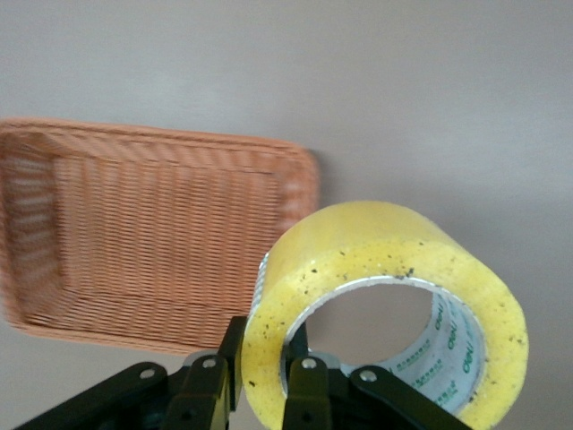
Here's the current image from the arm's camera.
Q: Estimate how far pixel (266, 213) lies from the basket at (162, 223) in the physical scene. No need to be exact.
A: 13 centimetres
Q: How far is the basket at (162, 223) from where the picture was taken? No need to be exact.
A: 42 centimetres
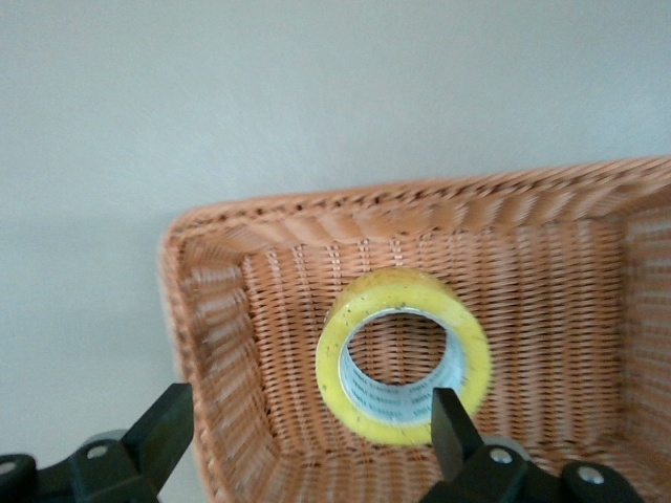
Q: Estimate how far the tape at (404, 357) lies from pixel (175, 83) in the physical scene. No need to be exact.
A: 27 centimetres
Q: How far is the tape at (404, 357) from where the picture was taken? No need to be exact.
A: 32 centimetres
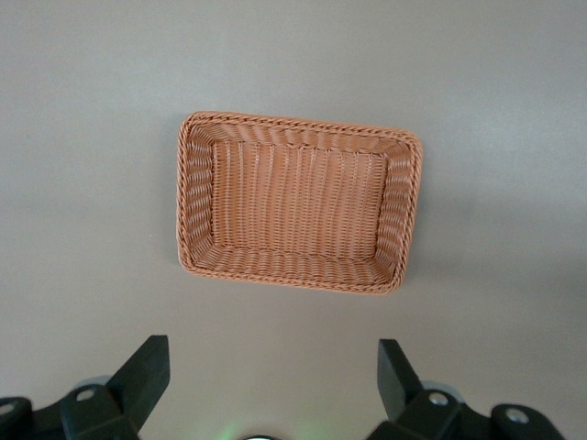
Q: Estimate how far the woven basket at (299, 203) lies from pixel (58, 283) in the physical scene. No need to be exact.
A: 45 centimetres
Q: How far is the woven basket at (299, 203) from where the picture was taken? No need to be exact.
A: 58 centimetres
